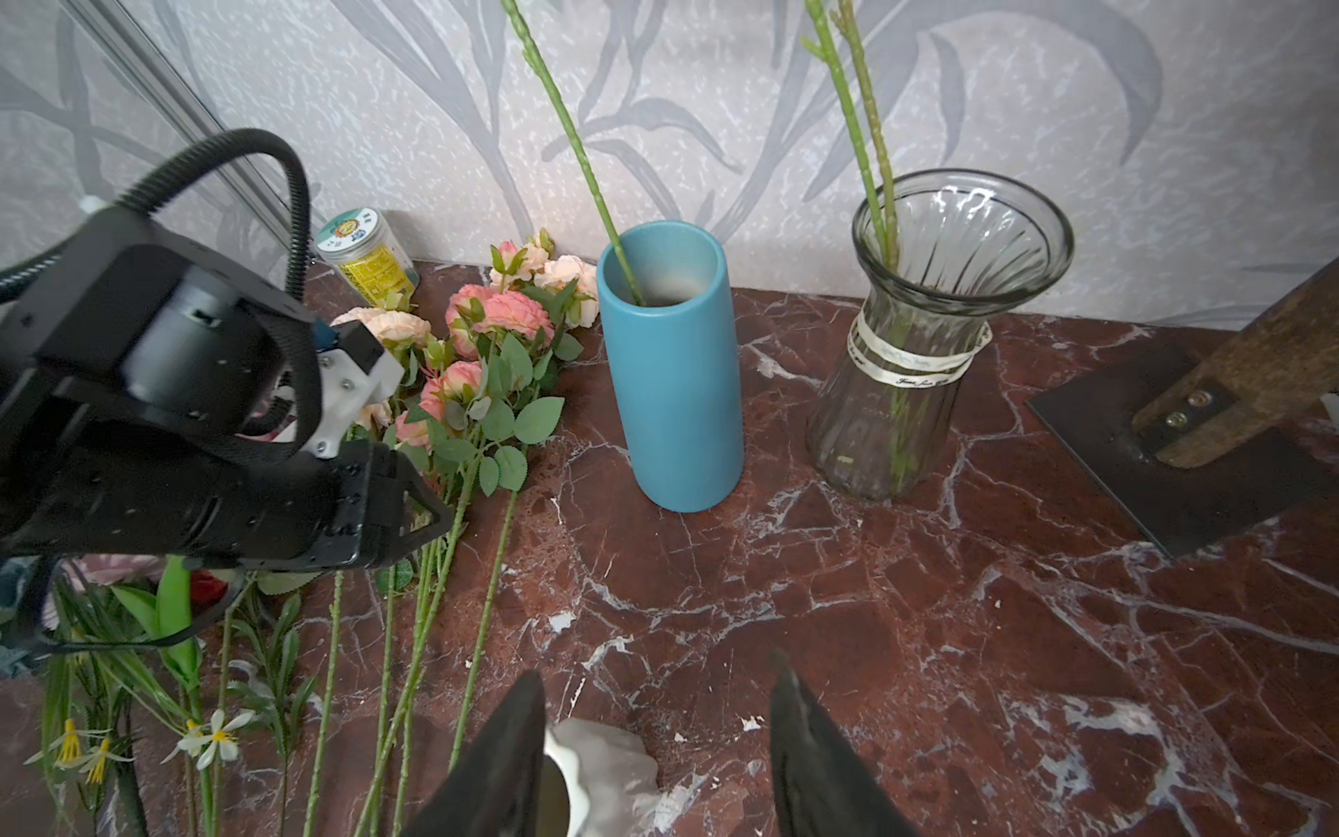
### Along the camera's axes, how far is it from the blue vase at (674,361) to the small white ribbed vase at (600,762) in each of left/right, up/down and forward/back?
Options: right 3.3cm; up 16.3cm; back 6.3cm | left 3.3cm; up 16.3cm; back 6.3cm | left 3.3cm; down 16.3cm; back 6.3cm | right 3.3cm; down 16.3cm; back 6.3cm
left 3.3cm; down 16.3cm; back 6.3cm

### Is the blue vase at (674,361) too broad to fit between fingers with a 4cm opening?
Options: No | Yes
Yes

